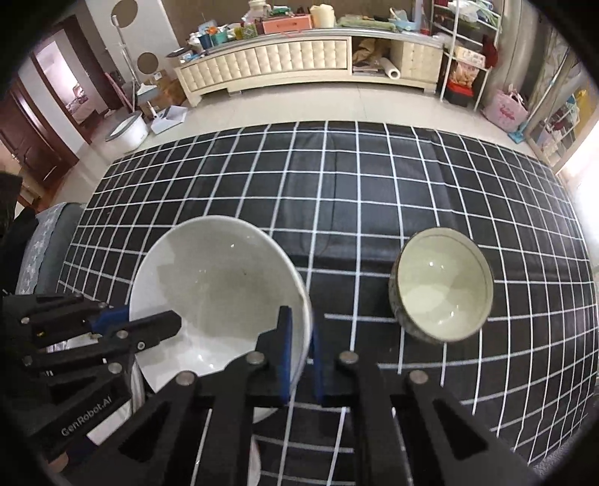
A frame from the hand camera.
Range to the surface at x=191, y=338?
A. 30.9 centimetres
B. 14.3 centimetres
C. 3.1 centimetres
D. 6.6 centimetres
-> B
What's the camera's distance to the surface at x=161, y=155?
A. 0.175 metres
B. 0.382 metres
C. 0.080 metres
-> B
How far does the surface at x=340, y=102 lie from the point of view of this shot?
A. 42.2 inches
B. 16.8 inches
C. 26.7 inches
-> A
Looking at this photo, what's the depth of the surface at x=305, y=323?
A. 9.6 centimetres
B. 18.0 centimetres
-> A
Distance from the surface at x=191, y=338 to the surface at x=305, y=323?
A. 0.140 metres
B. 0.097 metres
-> B
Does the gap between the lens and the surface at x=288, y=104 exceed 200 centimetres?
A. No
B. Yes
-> A
